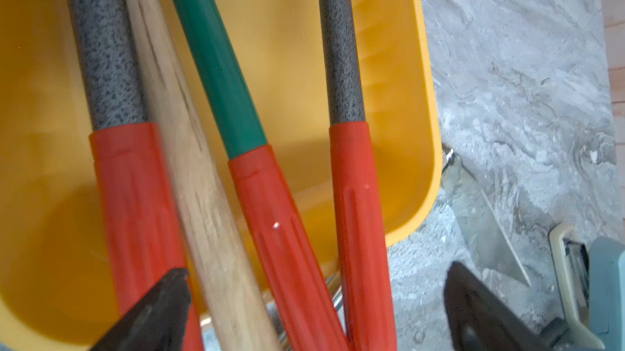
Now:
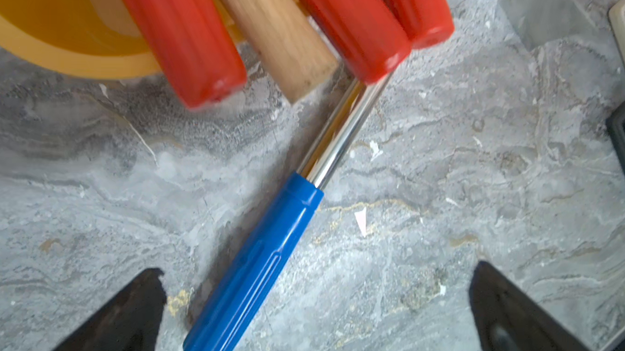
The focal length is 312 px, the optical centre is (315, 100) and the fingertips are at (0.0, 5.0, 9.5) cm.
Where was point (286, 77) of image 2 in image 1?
out of view
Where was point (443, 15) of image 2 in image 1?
[388, 339]
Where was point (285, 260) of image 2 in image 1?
out of view
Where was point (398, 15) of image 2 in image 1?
[351, 337]
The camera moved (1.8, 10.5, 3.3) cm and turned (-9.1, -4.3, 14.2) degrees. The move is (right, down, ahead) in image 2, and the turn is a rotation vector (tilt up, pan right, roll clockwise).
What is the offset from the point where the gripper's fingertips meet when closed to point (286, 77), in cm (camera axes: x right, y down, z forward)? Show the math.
In image 1: out of view, so can't triangulate
Estimated depth ≈ 11.3 cm
Right of the camera = (x − centre x) × depth / focal length = (286 − 315) × 11.3 / 312 = -1.1 cm
Down from the camera = (y − centre y) × depth / focal length = (77 − 100) × 11.3 / 312 = -0.8 cm
From the fingertips = (right, down, depth) − fingertips = (-1.1, -0.8, 11.3) − (0.0, 5.0, 9.5) = (-1.1, -5.8, 1.8) cm
Between the fingers? no
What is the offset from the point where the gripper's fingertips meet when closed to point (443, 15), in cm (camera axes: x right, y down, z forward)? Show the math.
In image 1: (388, 339)
Lens distortion: small, but non-square pixels can throw off triangulation
Estimated depth ≈ 12.8 cm
Right of the camera ≈ 5.3 cm
Down from the camera ≈ -3.3 cm
From the fingertips = (right, down, depth) − fingertips = (5.3, -3.3, 12.8) − (0.0, 5.0, 9.5) = (5.3, -8.3, 3.3) cm
Between the fingers? no
